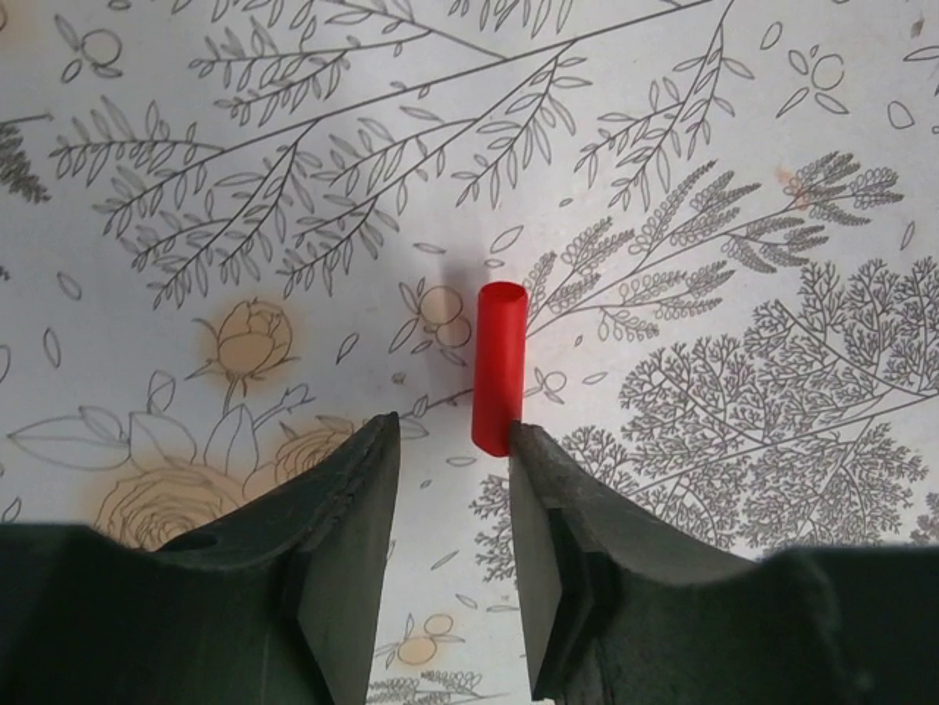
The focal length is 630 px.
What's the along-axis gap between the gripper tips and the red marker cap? 0.4 inches
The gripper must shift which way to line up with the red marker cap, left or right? right
